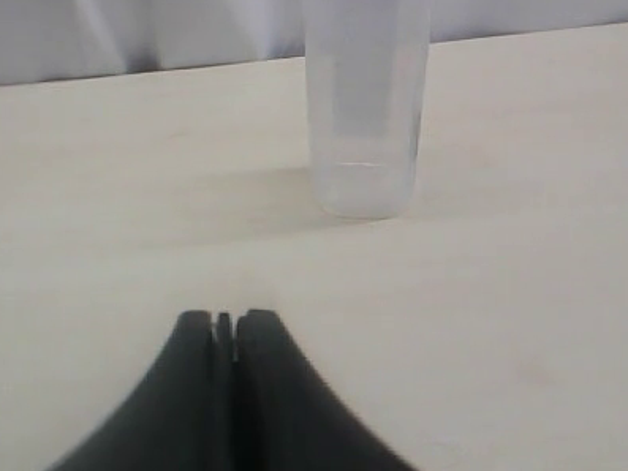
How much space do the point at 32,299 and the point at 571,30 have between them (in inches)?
20.52

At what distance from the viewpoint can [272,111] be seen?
23.30 inches

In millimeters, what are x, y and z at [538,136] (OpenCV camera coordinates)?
(153, -69, 553)

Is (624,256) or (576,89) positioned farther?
(576,89)

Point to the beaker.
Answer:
[367,57]

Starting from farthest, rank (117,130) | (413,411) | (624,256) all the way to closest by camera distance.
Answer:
1. (117,130)
2. (624,256)
3. (413,411)

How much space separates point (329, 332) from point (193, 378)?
1.005ft

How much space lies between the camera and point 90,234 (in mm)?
465

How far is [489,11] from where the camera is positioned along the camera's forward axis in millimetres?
691

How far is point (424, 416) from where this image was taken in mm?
353

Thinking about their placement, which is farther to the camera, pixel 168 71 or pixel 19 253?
pixel 168 71

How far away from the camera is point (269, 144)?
55.1cm

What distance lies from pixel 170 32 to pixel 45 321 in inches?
12.78

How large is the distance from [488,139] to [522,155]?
0.092ft

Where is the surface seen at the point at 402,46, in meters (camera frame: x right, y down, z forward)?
(0.047, -0.101, 0.417)

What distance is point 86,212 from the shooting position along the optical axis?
484 mm

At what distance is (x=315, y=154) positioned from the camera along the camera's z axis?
47.1cm

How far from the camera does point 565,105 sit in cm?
58.9
